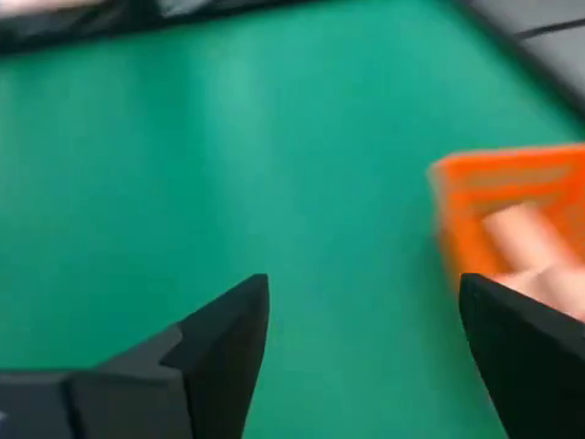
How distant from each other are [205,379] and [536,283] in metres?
0.20

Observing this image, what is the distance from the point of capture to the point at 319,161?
32.2 cm

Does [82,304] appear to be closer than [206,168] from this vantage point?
Yes

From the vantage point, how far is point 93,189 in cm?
32.0

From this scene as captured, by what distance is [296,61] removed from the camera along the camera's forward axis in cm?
41.1

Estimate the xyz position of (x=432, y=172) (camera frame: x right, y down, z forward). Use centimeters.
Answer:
(11.1, -3.7, 30.6)

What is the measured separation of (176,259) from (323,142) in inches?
6.04

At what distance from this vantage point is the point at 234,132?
1.150 ft

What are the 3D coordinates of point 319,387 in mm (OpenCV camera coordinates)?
(15, 93, 216)

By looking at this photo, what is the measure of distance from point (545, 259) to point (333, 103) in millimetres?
227

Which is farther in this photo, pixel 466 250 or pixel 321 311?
pixel 321 311

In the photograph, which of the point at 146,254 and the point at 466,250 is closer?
the point at 466,250

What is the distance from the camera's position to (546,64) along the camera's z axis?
1.189ft

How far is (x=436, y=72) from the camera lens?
38.6 cm

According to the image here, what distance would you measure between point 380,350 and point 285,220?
113 millimetres

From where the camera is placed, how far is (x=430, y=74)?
0.38 metres

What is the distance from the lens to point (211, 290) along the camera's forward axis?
258mm

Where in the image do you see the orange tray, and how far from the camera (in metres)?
(567, 232), 0.245 metres
